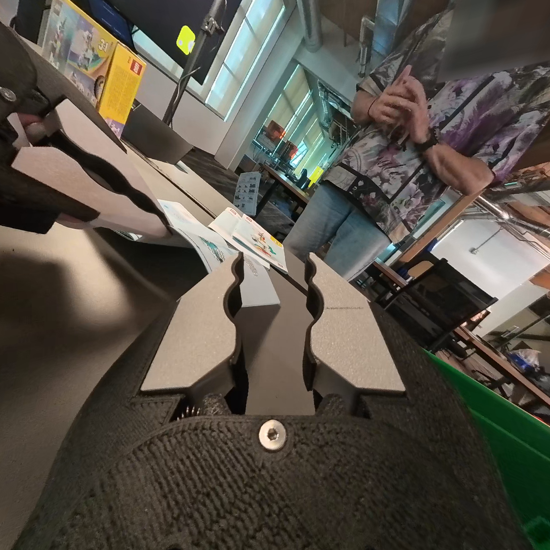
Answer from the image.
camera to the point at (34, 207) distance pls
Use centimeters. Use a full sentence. Looking through the camera, the point at (34, 207) is about 12 cm away.
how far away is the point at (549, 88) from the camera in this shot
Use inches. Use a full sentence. The z-distance from the camera to the point at (549, 88) is 27 in.
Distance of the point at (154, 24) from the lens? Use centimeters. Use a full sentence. The depth of the point at (154, 24) is 144 cm.
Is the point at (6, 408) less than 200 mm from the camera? yep
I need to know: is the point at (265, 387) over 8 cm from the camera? yep
